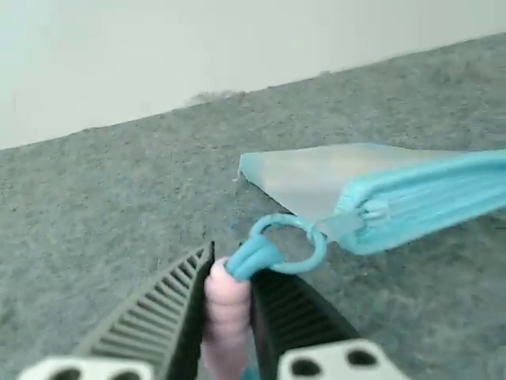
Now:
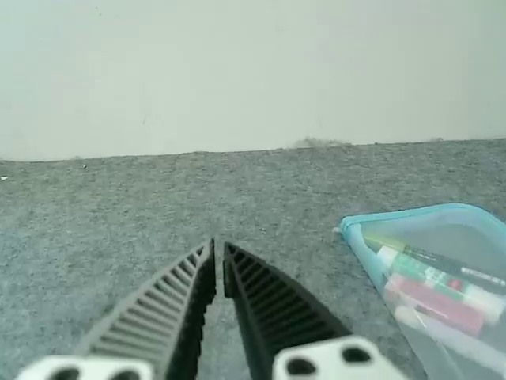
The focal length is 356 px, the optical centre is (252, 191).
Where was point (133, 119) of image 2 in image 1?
[2, 108]
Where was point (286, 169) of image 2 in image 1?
[183, 130]
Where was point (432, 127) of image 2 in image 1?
[317, 61]
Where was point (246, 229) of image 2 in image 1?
[148, 199]
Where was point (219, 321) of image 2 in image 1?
hidden
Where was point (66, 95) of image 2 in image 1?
out of view
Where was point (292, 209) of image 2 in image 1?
[193, 169]
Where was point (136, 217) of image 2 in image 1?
[26, 213]
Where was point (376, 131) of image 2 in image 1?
[266, 75]
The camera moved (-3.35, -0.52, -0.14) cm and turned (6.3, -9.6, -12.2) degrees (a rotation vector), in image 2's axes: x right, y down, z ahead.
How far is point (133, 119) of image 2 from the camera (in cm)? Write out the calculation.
Same point in image 1: (2, 108)
Lens distortion: small
Corrected for the turn = (2, 108) rotated by (-6.3, 9.6, 12.2) degrees = (103, 115)
Parallax in x = 103 − 133 = -30 px
Pixels from centre = 103 − 252 = -149 px
Depth = (focal length × move right − pixels from centre × move ahead) ÷ parallax = (356 × (-3.35) − (-149) × (-0.14)) ÷ (-30) = (-1192.6 − 20.86) ÷ (-30) = -1213.46 ÷ (-30) = 40.4 cm
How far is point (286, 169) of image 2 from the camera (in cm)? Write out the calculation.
Same point in image 1: (183, 130)
Lens distortion: small
Corrected for the turn = (183, 130) rotated by (-6.3, 9.6, 12.2) degrees = (253, 164)
Parallax in x = 253 − 286 = -33 px
Pixels from centre = 253 − 252 = 1 px
Depth = (focal length × move right − pixels from centre × move ahead) ÷ parallax = (356 × (-3.35) − 1 × (-0.14)) ÷ (-33) = (-1192.6 − (-0.14)) ÷ (-33) = -1192.46 ÷ (-33) = 36.1 cm
